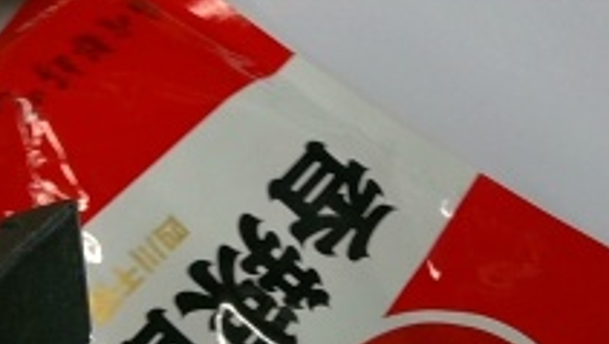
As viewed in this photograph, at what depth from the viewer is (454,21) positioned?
0.19m

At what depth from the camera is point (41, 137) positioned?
0.410ft

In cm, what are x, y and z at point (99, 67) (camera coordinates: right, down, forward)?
(-4.5, -2.3, 13.8)

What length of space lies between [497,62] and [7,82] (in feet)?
0.44

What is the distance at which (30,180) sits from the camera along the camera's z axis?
121 mm

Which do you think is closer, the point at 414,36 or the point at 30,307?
the point at 30,307

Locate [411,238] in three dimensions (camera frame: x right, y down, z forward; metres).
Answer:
(0.025, 0.016, 0.147)

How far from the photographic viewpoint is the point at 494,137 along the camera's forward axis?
0.566 feet

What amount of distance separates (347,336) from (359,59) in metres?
0.08

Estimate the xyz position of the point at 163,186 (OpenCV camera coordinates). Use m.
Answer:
(-0.030, 0.003, 0.131)

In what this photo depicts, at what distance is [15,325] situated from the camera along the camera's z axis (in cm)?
7.1

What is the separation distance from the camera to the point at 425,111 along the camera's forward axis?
0.17 m

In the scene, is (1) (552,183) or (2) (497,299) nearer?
(2) (497,299)

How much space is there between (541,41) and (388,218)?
0.292ft

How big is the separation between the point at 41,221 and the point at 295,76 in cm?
9.7

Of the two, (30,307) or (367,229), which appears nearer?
(30,307)

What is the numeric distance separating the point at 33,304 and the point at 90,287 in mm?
43

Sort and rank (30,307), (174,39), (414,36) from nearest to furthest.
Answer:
(30,307), (174,39), (414,36)

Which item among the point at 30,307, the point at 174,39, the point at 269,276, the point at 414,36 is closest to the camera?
the point at 30,307

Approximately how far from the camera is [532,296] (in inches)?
5.66

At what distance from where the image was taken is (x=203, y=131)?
14.0 centimetres

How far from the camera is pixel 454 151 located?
16.7 centimetres
